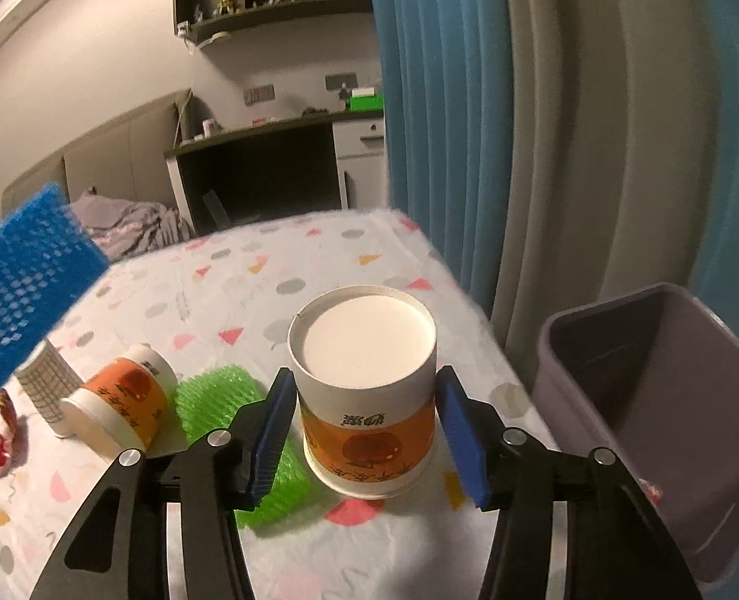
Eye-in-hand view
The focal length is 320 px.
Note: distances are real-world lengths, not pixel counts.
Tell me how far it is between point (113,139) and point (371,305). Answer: About 195.0 cm.
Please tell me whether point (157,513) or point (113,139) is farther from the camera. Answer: Point (113,139).
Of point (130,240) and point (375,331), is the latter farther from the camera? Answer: No.
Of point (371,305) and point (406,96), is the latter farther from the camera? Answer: Yes.
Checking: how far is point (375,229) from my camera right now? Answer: About 46.2 cm.
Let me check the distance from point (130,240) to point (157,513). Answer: About 134.0 cm.
